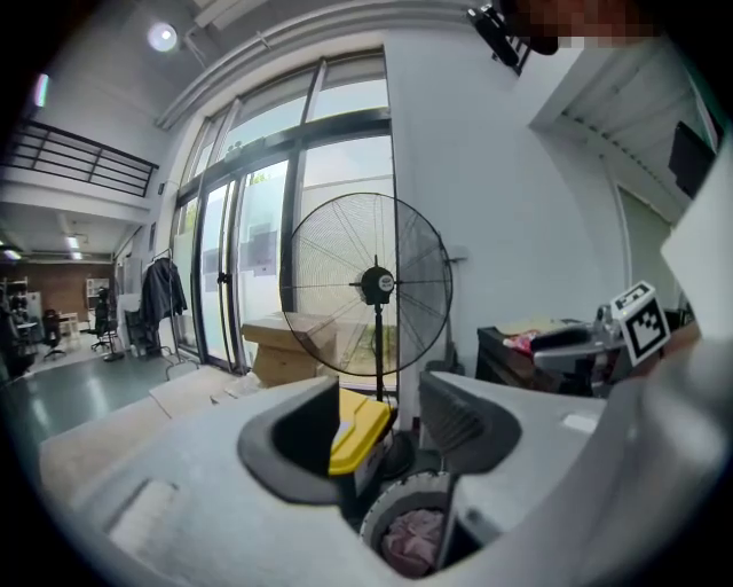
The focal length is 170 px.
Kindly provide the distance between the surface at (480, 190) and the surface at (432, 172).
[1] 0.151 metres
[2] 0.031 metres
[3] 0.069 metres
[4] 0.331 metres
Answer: 4
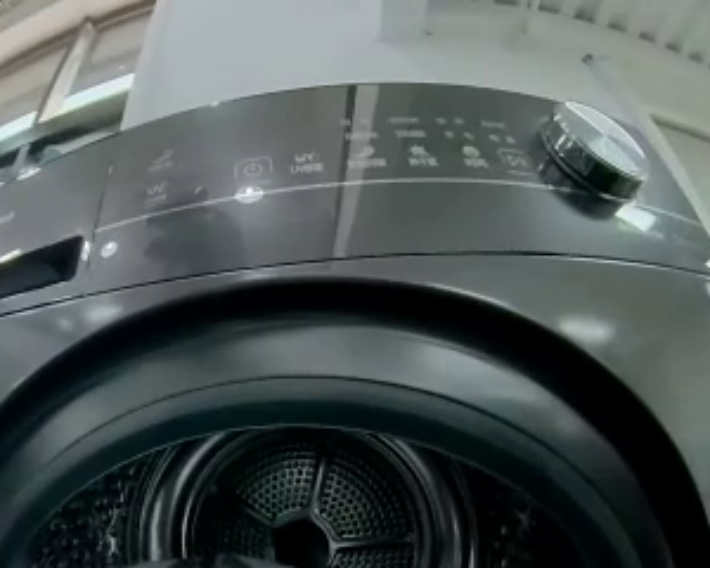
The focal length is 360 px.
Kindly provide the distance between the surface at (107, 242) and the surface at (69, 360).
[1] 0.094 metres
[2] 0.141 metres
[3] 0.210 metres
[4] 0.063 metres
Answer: 4
